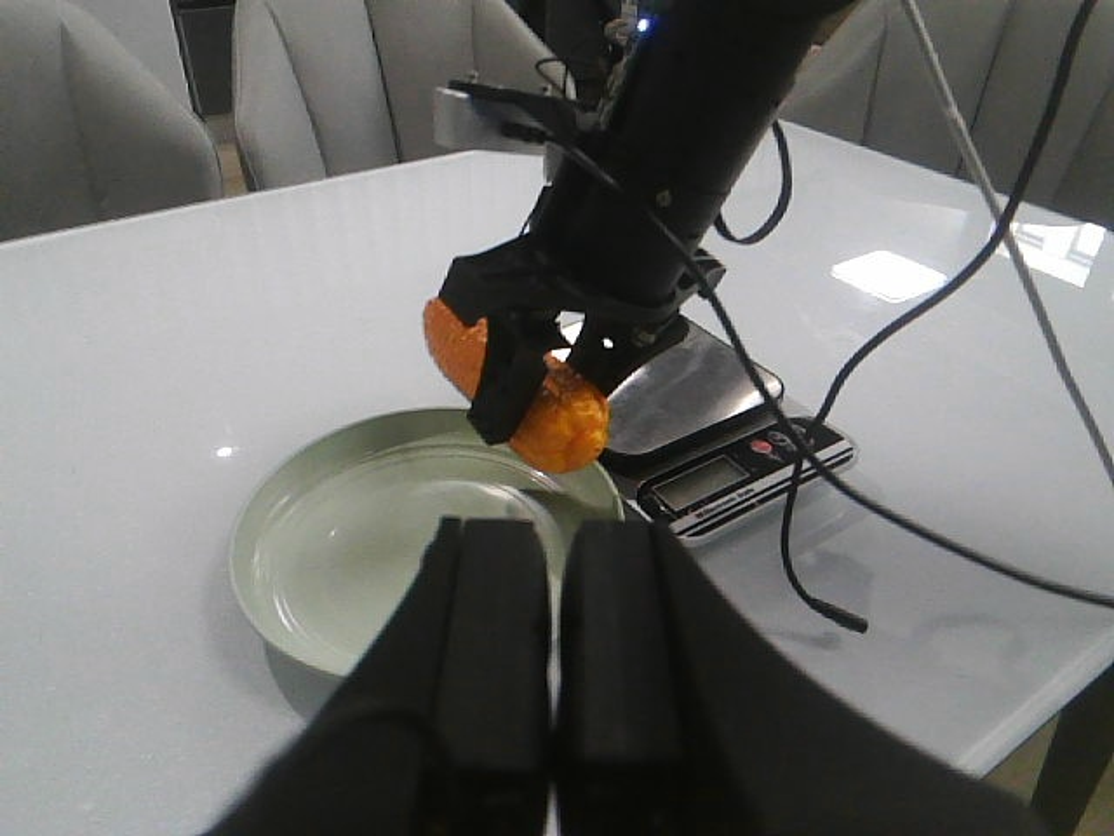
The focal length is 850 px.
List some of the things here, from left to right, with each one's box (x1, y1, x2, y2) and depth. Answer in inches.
gray chair: [0, 0, 221, 240], 39.7 in
green plate: [230, 409, 623, 676], 17.6 in
gray chair: [233, 0, 559, 188], 46.1 in
silver digital scale: [601, 320, 856, 543], 19.5 in

